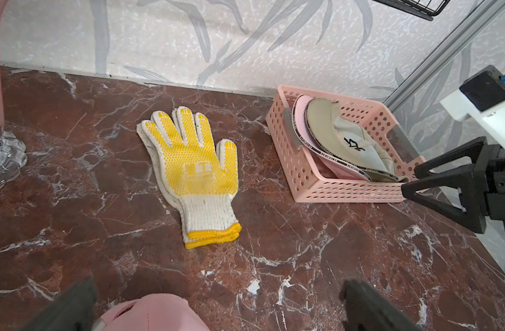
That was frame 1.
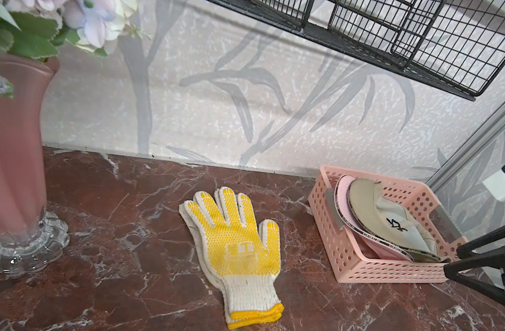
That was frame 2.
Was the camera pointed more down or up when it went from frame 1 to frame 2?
up
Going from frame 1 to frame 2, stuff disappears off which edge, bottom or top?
bottom
